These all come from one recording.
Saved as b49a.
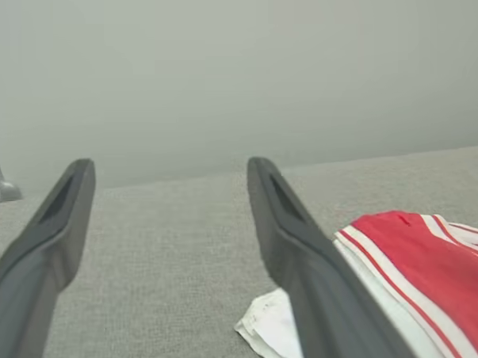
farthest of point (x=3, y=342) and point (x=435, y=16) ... Point (x=435, y=16)
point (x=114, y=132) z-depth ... 0.63 m
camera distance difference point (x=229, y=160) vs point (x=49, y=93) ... 0.12 m
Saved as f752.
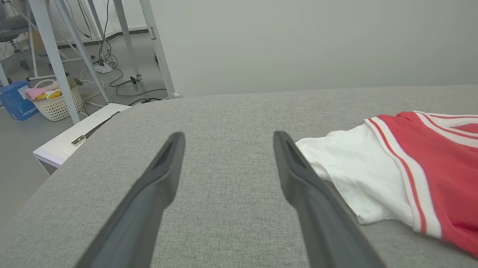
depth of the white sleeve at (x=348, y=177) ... 0.22 m
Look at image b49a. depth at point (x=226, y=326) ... 0.27 m
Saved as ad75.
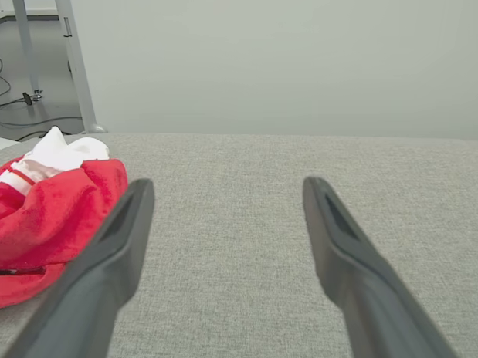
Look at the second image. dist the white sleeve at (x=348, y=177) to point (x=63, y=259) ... 0.28 m
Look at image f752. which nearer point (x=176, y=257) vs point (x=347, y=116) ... Point (x=176, y=257)
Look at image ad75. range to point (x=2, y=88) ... 1.60 m
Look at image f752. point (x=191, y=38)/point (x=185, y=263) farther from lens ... Point (x=191, y=38)
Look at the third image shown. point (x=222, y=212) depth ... 0.32 m
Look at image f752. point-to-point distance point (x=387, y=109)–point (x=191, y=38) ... 0.49 m
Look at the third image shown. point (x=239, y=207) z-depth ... 0.33 m
